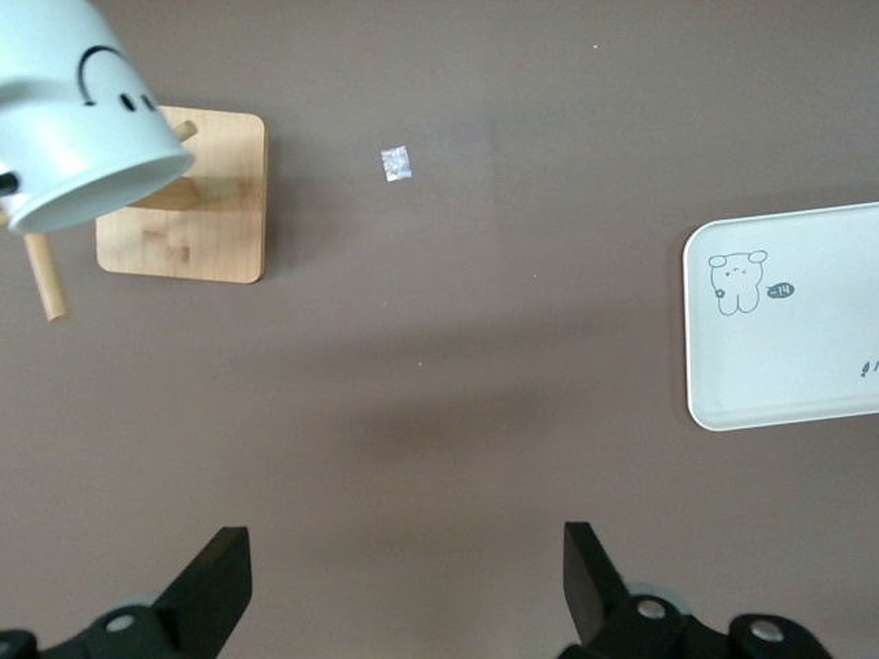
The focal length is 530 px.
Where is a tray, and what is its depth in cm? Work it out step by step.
Location: (779, 287)
Endpoints: (780, 215), (787, 422)
Size in pixels = sqrt((787 - 780)^2 + (422 - 215)^2) = 207 px
Actual size ≈ 22.0 cm
Distance = focal length * actual size / size in pixels = 530 * 22.0 / 207 = 56.3 cm
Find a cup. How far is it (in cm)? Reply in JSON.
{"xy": [89, 147], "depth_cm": 24.3}
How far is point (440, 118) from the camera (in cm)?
50.9
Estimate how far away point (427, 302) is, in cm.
54.1
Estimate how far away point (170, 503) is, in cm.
57.7
